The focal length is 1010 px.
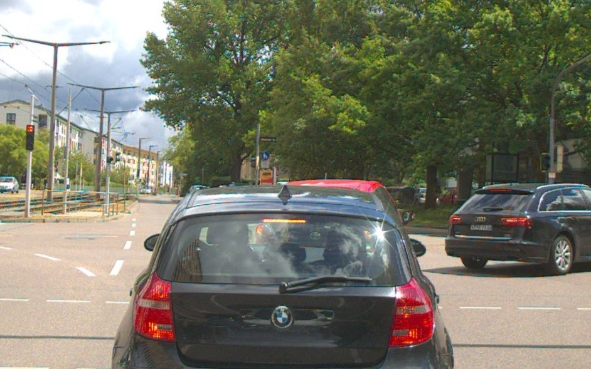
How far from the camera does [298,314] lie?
4554mm

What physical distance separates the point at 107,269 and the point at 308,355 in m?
11.8

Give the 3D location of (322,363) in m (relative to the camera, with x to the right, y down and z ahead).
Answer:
(0.12, 0.76, 4.54)

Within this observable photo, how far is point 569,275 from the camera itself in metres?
16.5

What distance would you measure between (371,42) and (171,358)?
4327 centimetres

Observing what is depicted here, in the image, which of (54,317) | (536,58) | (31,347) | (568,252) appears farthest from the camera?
(536,58)

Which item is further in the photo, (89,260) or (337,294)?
(89,260)

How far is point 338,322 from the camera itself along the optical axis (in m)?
4.52

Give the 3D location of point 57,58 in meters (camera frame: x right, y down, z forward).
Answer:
(-14.89, -7.50, 62.58)

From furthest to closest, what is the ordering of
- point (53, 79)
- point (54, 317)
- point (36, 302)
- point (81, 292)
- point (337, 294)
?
1. point (53, 79)
2. point (81, 292)
3. point (36, 302)
4. point (54, 317)
5. point (337, 294)

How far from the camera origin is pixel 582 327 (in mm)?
10627

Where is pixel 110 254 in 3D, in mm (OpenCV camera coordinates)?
(-3590, 1296, 19518)

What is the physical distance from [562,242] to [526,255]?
31.8 inches

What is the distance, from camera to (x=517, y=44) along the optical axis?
37.7m

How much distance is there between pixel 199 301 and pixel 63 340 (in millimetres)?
4718

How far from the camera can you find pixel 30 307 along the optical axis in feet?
36.1

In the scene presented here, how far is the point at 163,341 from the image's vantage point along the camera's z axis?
4.61 m

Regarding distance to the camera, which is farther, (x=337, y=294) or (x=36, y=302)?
(x=36, y=302)

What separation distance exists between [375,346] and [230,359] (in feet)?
2.14

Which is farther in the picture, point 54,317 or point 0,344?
point 54,317

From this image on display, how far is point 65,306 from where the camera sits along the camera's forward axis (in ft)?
36.9

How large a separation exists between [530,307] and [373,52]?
35.7m

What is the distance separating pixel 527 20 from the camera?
41.0 m
